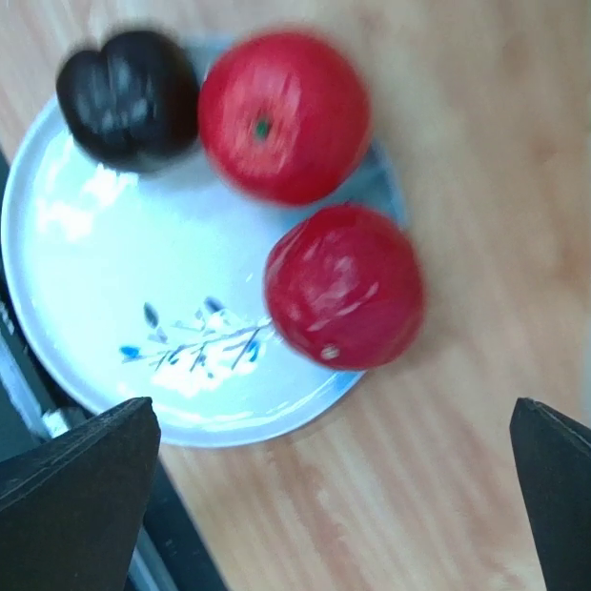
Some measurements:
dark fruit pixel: [129, 97]
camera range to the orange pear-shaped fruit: Not in this picture.
